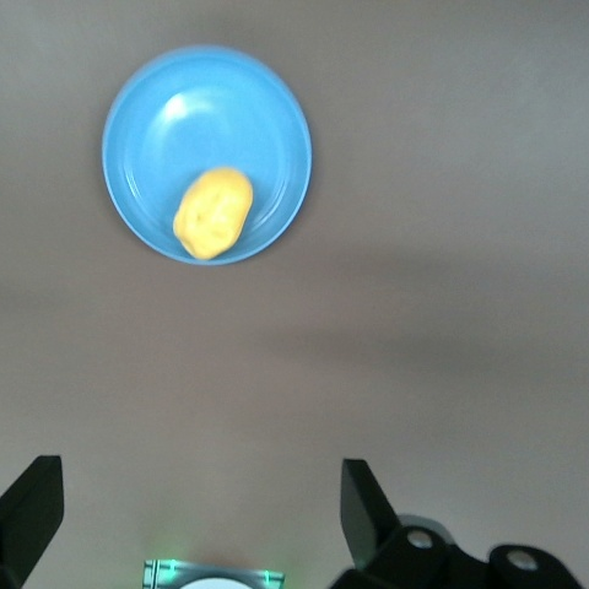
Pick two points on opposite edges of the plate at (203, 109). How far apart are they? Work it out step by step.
Actual size ≈ 19.9 cm
Opposite edges: (102, 155), (311, 155)
Size in pixels = 311 − 102 = 209 px
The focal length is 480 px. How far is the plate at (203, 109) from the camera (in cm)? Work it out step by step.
Distance = focal length × actual size / size in pixels = 480 × 19.9 / 209 = 45.7 cm
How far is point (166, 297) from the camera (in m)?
0.526
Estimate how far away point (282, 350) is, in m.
0.546
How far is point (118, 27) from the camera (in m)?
0.439
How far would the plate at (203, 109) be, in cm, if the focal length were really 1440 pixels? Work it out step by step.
Distance = focal length × actual size / size in pixels = 1440 × 19.9 / 209 = 137.1 cm
